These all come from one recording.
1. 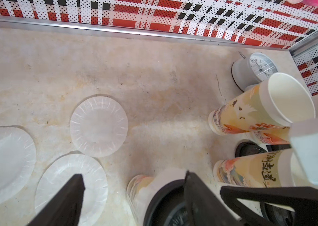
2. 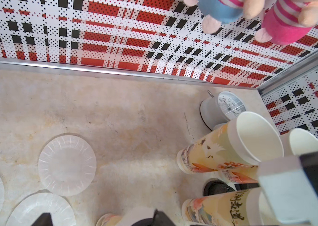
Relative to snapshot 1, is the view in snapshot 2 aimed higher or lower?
higher
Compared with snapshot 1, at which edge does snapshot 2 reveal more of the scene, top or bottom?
top
